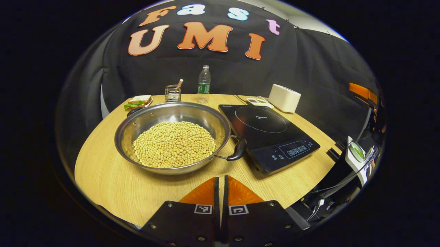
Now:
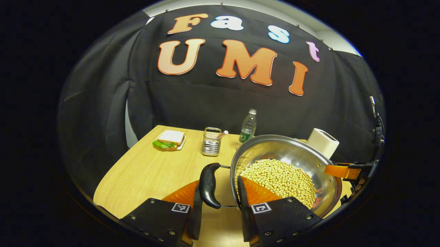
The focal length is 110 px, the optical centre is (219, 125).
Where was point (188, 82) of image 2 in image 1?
[153, 58]
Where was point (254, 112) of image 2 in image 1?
[207, 67]
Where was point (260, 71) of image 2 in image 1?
[216, 42]
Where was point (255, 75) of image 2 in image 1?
[211, 45]
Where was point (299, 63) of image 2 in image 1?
[255, 35]
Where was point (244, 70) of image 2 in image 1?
[202, 42]
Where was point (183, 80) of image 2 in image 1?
[149, 57]
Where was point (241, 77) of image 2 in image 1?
[199, 47]
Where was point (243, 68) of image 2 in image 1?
[201, 40]
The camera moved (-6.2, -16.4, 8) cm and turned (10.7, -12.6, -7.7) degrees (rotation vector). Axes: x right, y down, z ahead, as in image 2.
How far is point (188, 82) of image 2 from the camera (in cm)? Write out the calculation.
Same point in image 1: (153, 58)
Lens distortion: too large to triangulate
Depth by eye ~ 61.8 cm
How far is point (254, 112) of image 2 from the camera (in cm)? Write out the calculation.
Same point in image 1: (207, 67)
Lens distortion: too large to triangulate
Depth by eye ~ 44.0 cm
